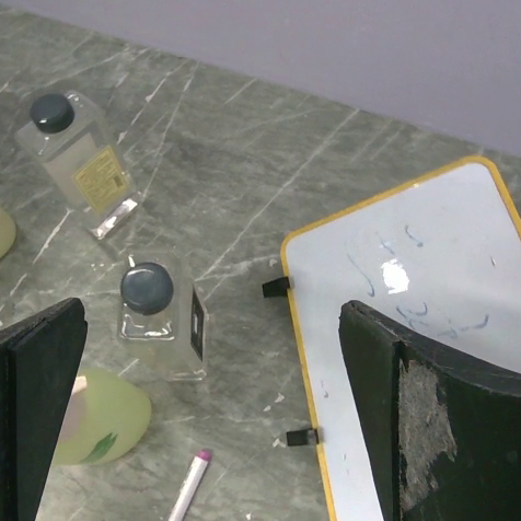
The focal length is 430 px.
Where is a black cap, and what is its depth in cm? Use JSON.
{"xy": [50, 111], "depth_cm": 36.9}
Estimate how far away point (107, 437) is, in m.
0.332
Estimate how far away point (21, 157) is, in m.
0.582
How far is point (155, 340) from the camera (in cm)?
29.7
